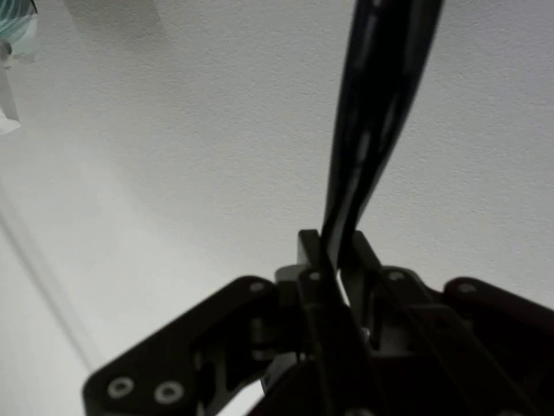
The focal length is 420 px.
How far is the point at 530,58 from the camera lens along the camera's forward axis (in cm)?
55.1

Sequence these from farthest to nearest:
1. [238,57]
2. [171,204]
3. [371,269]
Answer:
[171,204] → [238,57] → [371,269]

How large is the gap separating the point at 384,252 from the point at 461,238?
11.0 cm

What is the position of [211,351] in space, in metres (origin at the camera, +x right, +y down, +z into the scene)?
(-0.015, 0.034, 0.098)

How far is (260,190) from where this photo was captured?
627mm

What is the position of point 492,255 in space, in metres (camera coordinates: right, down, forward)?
(0.311, 0.068, 0.627)

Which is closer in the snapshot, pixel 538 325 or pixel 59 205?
pixel 538 325

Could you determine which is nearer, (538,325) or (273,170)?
(538,325)

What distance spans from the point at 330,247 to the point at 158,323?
0.62 meters

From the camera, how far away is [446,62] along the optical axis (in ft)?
1.84

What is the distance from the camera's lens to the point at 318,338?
9.2cm

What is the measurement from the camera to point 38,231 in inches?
26.59

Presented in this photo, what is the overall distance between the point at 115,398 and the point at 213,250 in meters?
0.58

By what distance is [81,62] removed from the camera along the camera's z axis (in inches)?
23.59

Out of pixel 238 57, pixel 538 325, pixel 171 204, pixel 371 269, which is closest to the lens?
pixel 538 325

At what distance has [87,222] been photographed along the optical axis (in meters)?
0.66

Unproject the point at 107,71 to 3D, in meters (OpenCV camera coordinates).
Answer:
(-0.245, -0.196, 0.600)

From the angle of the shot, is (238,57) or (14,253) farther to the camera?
(14,253)

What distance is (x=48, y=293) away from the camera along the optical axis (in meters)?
0.70

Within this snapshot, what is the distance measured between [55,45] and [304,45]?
1.176 feet

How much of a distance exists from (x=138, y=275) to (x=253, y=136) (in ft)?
0.97

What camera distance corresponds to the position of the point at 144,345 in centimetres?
9.4

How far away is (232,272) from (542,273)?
1.488ft
